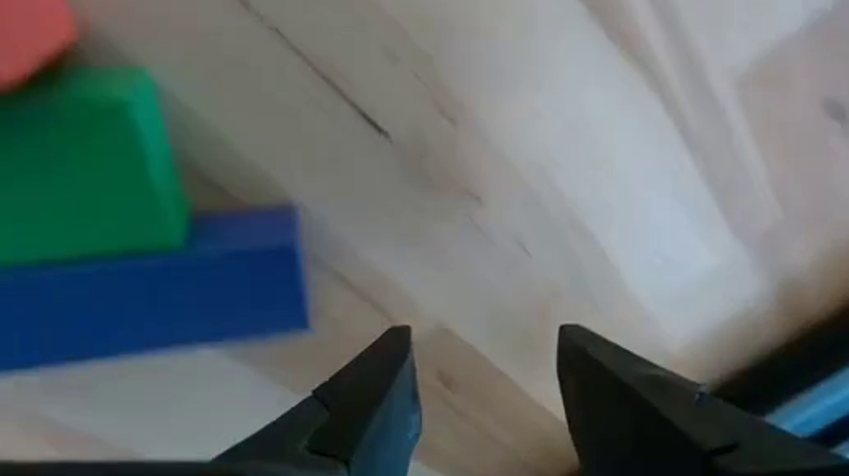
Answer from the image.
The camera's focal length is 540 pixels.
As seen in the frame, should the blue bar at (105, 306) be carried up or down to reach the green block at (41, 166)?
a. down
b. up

b

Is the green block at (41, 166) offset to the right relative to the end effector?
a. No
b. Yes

a

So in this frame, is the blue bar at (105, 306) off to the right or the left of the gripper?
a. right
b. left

b

